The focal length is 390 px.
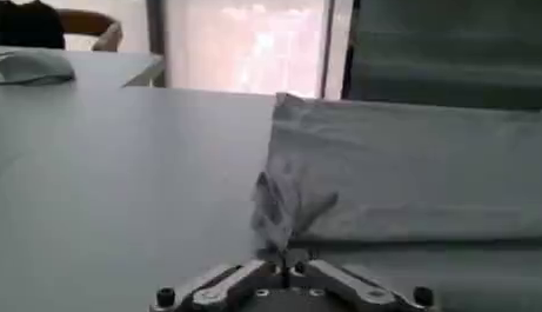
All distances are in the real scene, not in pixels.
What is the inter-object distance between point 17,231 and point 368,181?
0.828 ft

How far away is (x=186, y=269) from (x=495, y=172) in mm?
280

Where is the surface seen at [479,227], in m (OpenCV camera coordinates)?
(0.135, 0.047, 0.255)

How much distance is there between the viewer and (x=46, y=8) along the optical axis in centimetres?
139.6

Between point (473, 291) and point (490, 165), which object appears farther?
point (490, 165)

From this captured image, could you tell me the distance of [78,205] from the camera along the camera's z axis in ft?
0.87

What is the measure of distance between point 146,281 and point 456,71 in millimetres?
981

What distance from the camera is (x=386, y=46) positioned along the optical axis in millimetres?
1164

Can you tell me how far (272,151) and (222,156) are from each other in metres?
0.04

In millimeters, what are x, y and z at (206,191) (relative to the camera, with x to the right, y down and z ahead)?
(-49, 27, 291)

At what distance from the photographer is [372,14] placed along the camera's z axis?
4.252 feet

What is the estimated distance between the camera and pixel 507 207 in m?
0.28

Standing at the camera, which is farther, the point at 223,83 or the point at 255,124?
the point at 223,83

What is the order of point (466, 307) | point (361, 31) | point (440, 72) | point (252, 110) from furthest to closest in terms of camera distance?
1. point (361, 31)
2. point (440, 72)
3. point (252, 110)
4. point (466, 307)

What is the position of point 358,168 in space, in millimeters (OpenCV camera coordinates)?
(74, 11, 334)

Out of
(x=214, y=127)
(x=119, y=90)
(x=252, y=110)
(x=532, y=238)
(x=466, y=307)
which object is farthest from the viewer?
(x=119, y=90)

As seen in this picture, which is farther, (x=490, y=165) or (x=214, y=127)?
(x=214, y=127)

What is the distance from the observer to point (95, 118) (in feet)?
1.35

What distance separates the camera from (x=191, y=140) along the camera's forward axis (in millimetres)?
371

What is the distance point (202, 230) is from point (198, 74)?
1.49 m

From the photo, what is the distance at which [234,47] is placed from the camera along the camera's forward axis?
5.224ft

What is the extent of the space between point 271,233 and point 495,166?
23.4 centimetres

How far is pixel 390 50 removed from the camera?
112.3 cm
